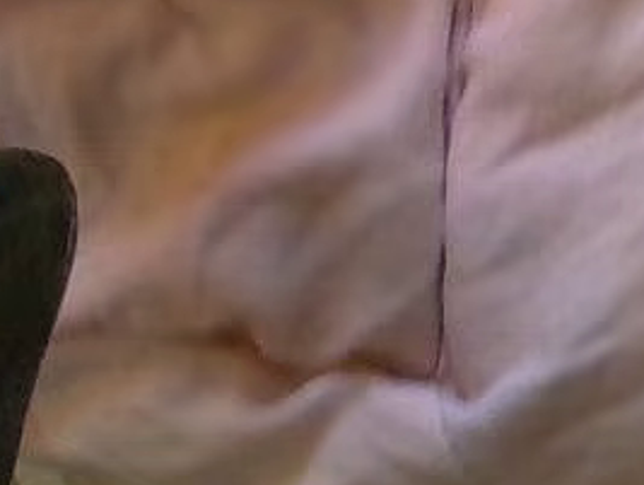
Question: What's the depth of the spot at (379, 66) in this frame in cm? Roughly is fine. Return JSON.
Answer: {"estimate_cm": 14}

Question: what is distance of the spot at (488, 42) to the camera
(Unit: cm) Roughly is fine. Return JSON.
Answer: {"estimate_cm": 14}

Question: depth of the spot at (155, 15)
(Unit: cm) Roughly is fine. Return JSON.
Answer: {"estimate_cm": 14}

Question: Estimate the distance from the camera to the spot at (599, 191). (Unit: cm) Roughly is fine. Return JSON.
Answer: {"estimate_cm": 14}

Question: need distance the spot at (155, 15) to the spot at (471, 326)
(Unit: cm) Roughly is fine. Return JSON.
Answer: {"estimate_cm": 7}

